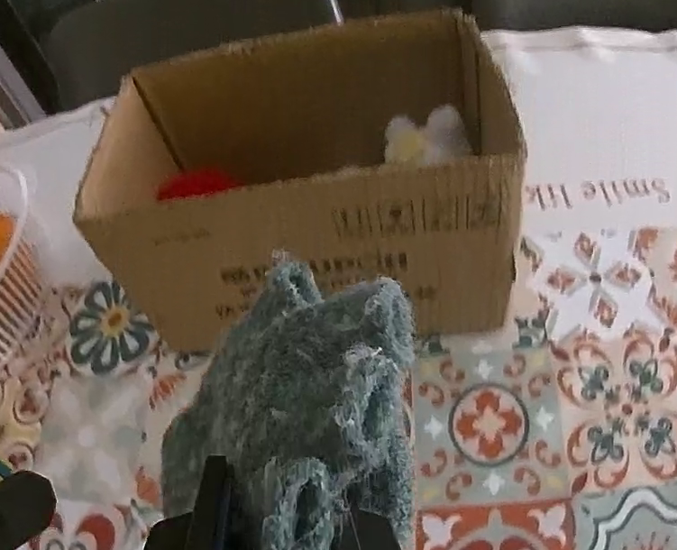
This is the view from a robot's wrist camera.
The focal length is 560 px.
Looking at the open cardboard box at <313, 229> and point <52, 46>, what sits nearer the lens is the open cardboard box at <313, 229>.
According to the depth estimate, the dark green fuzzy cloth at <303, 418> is 10.6 cm from the camera.
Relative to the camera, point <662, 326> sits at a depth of 33.7 cm.
